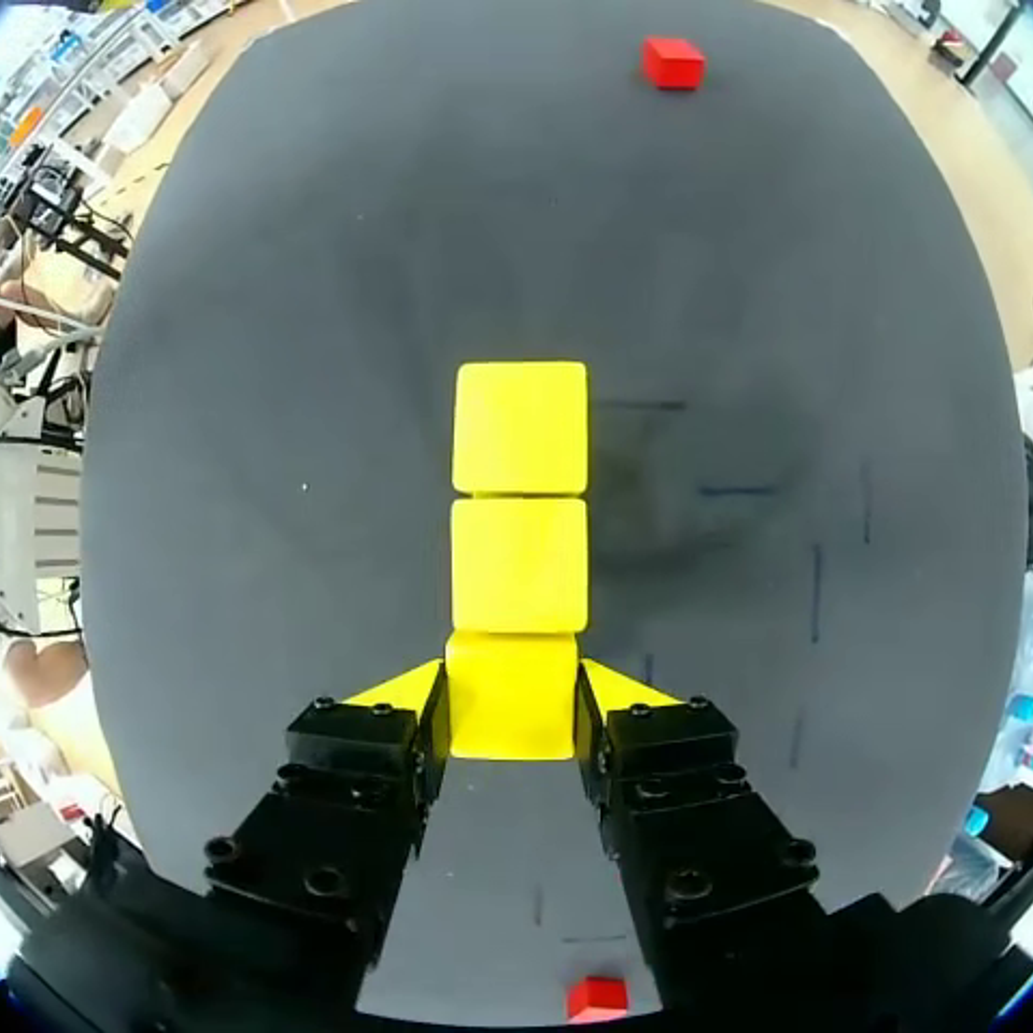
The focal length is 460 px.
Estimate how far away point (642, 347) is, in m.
0.188
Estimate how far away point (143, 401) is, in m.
0.209
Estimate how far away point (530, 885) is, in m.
0.179
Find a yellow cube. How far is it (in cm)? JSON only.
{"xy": [521, 409], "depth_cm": 10.3}
